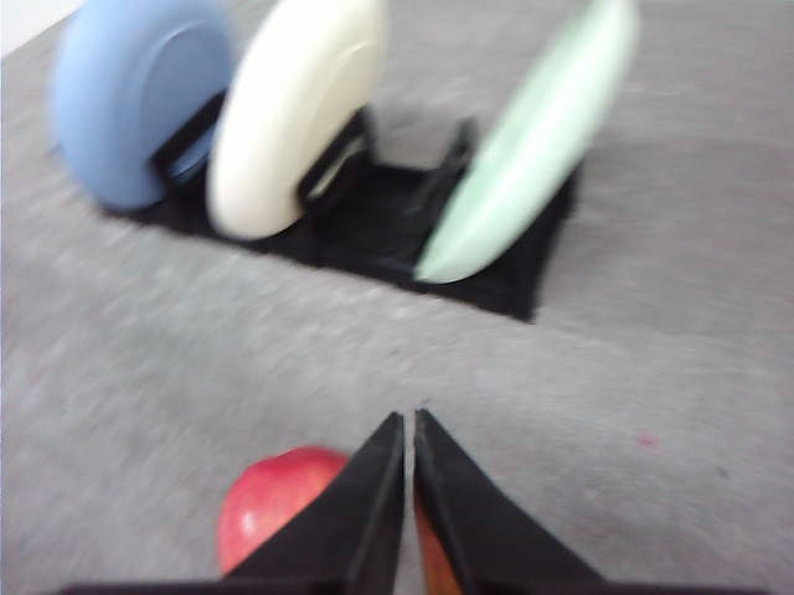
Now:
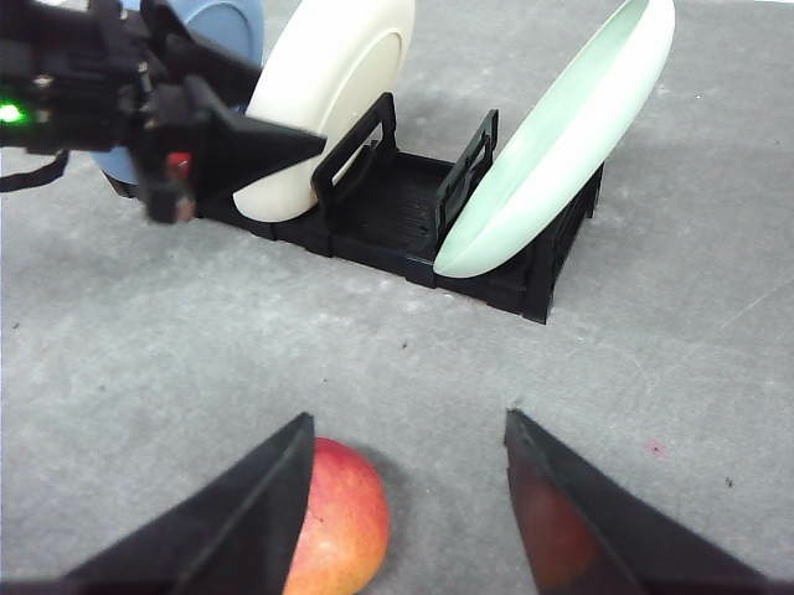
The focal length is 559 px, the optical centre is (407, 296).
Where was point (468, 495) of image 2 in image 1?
hidden
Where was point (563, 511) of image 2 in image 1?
on the gripper
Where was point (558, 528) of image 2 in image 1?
on the gripper
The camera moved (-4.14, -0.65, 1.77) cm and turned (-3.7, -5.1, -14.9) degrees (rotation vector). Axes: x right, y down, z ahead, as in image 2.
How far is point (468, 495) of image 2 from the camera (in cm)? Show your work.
In image 1: hidden, so can't triangulate
Depth ≈ 30.1 cm
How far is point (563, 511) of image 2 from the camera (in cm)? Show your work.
In image 1: it moves with the camera, so can't triangulate
Depth ≈ 8.7 cm
